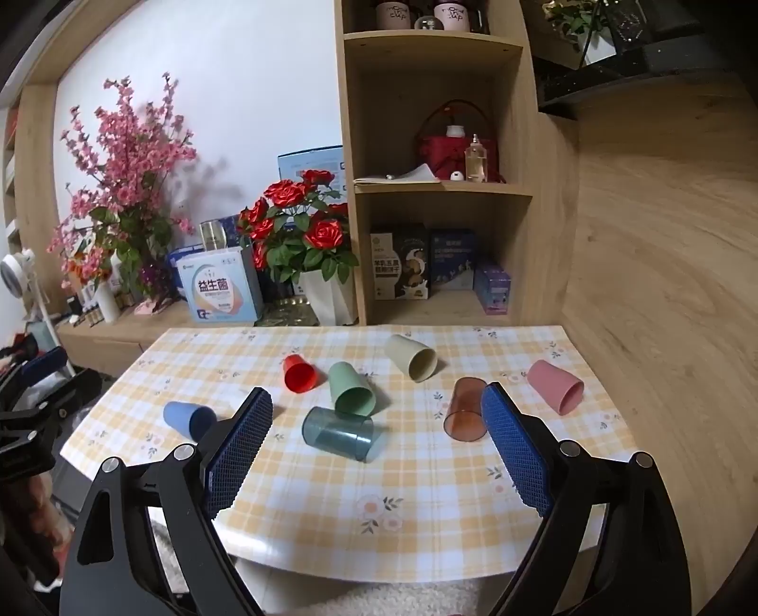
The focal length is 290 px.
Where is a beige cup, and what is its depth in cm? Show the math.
Pixel: (414, 358)
Opposite edges: (386, 344), (434, 371)
Span in pixels = √((434 − 386)² + (371 − 344)²) = 55 px
True span ≈ 11.3 cm
Distance from the camera = focal length × true span ÷ span in pixels = 290 × 11.3 ÷ 55 = 59.6 cm
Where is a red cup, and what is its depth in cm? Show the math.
Pixel: (301, 377)
Opposite edges: (284, 374), (316, 374)
Span in pixels = 316 − 284 = 32 px
True span ≈ 6.4 cm
Distance from the camera = focal length × true span ÷ span in pixels = 290 × 6.4 ÷ 32 = 58.0 cm
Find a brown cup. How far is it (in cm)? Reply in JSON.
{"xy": [464, 424], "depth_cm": 44.8}
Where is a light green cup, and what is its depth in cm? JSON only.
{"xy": [351, 384], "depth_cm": 46.7}
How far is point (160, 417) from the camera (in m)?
0.473
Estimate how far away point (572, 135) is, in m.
0.469
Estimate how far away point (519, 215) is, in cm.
65.5
